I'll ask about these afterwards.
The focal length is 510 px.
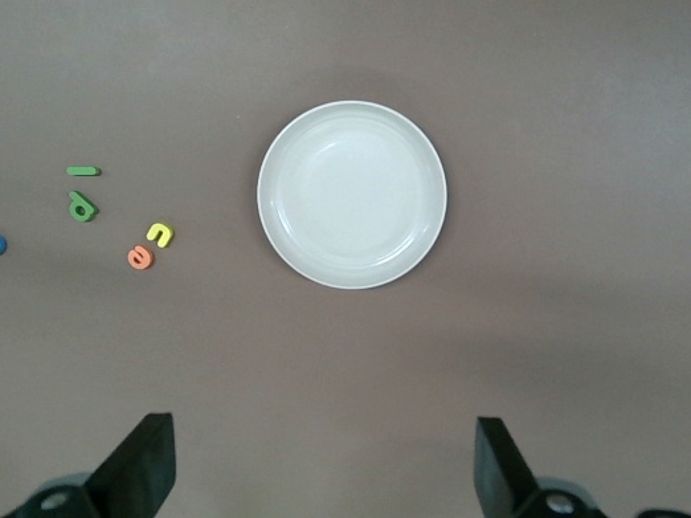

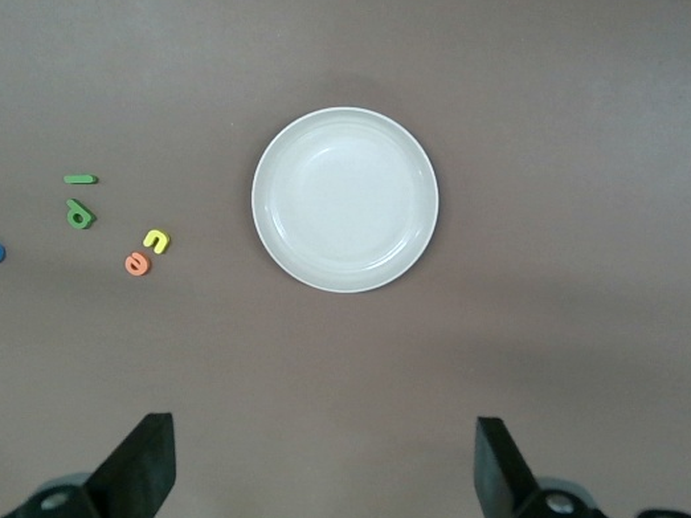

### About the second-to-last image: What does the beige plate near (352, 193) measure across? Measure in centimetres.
19.9

